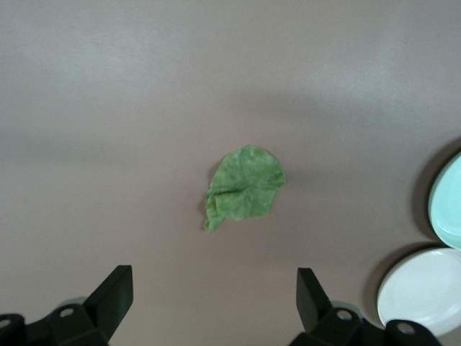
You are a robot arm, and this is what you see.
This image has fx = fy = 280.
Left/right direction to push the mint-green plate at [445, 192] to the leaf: left.
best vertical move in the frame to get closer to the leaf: up
